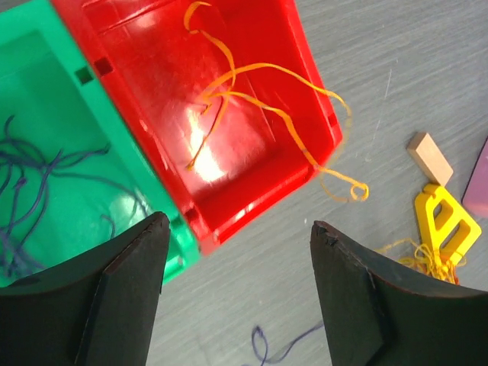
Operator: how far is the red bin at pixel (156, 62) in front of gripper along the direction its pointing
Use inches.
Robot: 5.4 inches
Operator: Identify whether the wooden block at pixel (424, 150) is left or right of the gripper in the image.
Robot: right
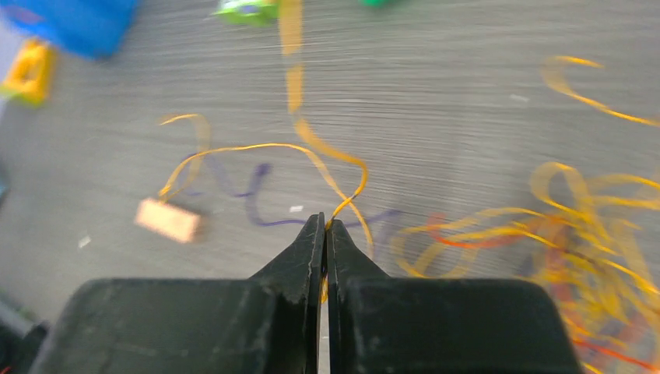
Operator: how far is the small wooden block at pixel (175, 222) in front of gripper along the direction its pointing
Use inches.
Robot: 3.4 inches
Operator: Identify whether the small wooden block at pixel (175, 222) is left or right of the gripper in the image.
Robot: left
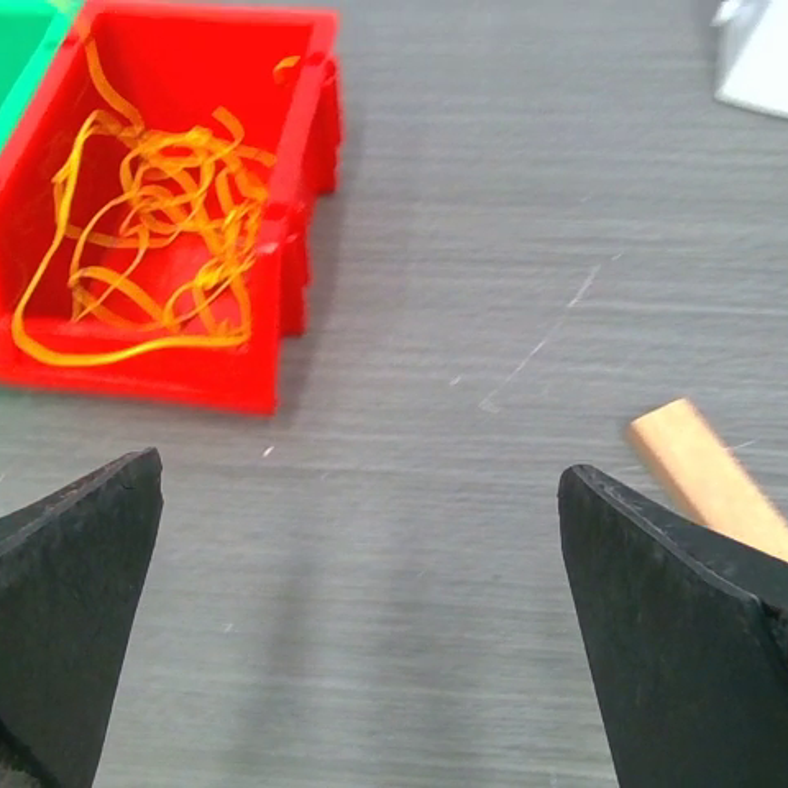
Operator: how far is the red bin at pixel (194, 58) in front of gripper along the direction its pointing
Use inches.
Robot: 10.0 inches
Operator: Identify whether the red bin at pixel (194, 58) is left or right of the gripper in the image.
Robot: left
